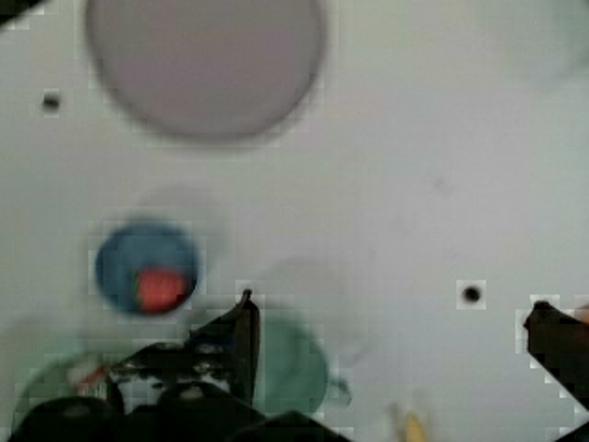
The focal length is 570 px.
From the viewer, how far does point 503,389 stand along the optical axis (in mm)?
598

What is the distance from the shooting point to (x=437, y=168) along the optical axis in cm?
60.7

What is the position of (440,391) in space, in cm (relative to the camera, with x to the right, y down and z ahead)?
(15.2, 17.7, 59.8)

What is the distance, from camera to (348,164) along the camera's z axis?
601 millimetres

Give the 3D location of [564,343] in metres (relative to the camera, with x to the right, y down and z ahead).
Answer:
(0.071, 0.032, 0.153)

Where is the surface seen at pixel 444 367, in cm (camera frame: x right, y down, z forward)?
(15.6, 15.2, 59.9)

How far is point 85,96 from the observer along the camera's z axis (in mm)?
585

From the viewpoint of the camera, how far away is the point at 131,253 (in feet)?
1.95

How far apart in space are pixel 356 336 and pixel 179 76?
328 mm

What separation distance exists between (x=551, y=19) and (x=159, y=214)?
1.513ft

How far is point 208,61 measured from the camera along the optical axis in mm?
587

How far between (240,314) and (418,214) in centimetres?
48.0

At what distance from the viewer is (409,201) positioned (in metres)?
0.60

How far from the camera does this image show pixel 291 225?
23.71 inches

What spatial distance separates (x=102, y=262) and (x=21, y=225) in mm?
92

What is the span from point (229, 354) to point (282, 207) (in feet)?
1.58

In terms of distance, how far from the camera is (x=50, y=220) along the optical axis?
59.0cm

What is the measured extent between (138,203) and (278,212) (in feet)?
0.48
